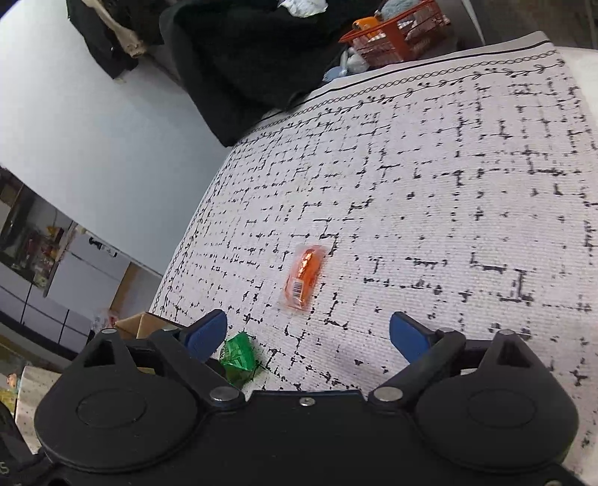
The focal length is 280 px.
- Please tell me the depth of the orange packet at (305, 276) as seen from the camera. (in meters) No need to be exact. Tell me briefly.
- That's 0.24 m.
- Please tell me the depth of the spot at (395, 98) as seen from the camera. (in meters) No need to be exact. Tell me briefly.
- That's 0.30 m.
- Please tell me the depth of the spot at (129, 414) as seen from the camera. (in meters) No need to be exact. Tell me briefly.
- That's 0.04 m.
- Please tell me the depth of the spot at (235, 73) as seen from the camera. (in meters) No need to be exact. Tell me briefly.
- That's 0.43 m.
- Please tell me the depth of the spot at (258, 384) as seen from the camera. (in meters) No need to be exact. Tell me briefly.
- That's 0.24 m.
- Please tell me the depth of the spot at (116, 318) as seen from the camera. (in meters) No need to be exact. Tell me briefly.
- That's 1.99 m.
- what depth is the spot at (280, 412) at
(in meters) No need to be exact. Tell me briefly.
- The depth is 0.05 m.
- Quick one: depth of the spot at (286, 211), in meters? No need to be exact. Tell me briefly.
- Close to 0.34 m.
